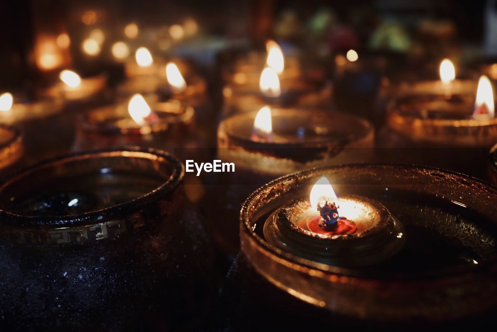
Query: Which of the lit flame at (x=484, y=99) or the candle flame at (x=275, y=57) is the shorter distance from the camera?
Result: lit flame
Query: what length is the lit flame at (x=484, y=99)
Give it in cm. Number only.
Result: 2.0
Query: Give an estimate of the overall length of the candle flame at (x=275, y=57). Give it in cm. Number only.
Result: 2.6
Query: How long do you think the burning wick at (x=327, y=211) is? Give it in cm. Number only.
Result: 2.0
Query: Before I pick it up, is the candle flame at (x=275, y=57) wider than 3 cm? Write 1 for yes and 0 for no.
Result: 0
